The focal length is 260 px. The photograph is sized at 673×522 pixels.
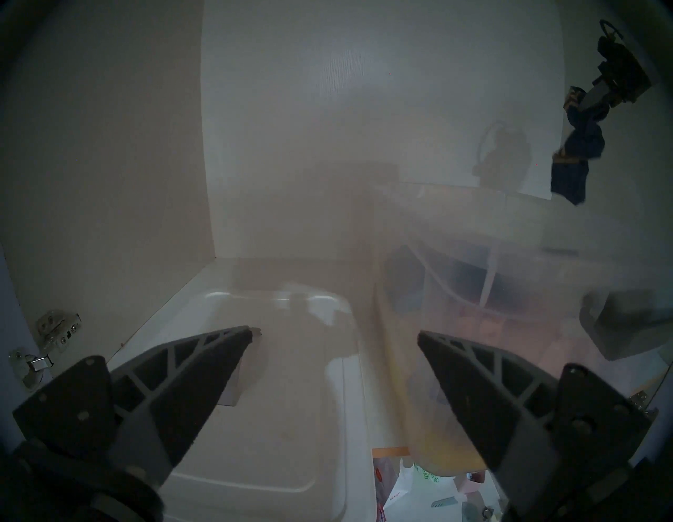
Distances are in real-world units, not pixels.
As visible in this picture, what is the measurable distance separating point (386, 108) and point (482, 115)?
0.248m

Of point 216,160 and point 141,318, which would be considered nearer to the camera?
point 141,318

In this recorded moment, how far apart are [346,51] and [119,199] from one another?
55.0cm

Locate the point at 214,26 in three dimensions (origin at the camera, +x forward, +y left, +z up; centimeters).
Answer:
(48.6, 28.0, 54.5)

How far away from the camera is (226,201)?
640 millimetres

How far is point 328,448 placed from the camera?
22.1 centimetres

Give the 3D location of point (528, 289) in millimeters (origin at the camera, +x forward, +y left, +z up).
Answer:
(107, -88, -13)

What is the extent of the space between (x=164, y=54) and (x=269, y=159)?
0.309 meters

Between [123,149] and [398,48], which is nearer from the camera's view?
[123,149]

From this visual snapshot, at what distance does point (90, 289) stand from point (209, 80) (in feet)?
1.720

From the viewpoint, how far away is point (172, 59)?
406 mm

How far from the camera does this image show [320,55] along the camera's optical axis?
0.527 meters

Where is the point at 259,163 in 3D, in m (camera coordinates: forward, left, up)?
(0.610, 0.182, 0.235)

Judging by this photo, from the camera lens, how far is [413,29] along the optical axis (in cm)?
50.5

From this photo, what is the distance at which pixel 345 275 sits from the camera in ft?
2.005

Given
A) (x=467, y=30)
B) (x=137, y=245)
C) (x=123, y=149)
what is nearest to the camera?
(x=123, y=149)

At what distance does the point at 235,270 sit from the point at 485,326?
0.590m

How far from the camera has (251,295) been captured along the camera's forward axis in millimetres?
485

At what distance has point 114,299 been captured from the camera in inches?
12.87

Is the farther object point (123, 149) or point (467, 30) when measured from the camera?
point (467, 30)

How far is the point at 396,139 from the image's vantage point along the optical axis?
603 mm

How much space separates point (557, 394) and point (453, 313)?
0.088 meters

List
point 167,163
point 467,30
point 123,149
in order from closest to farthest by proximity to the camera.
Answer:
point 123,149
point 167,163
point 467,30
